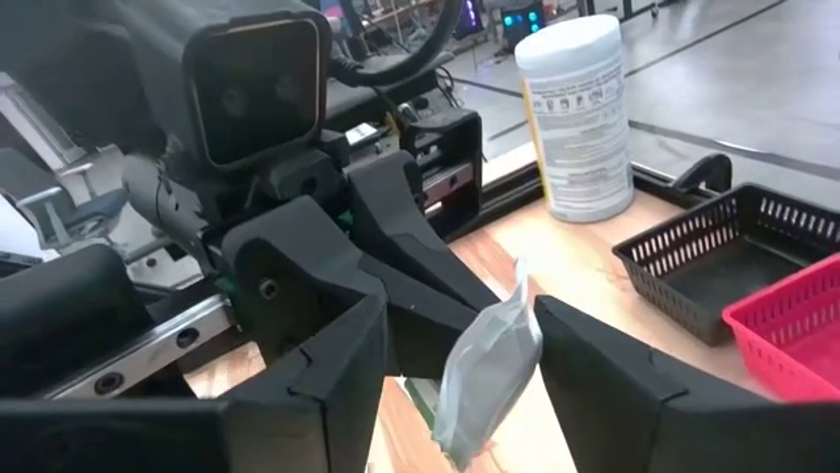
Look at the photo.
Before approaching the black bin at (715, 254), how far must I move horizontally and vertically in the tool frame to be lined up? right: 274 millimeters and down: 103 millimeters
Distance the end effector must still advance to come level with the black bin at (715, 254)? approx. 284 millimeters
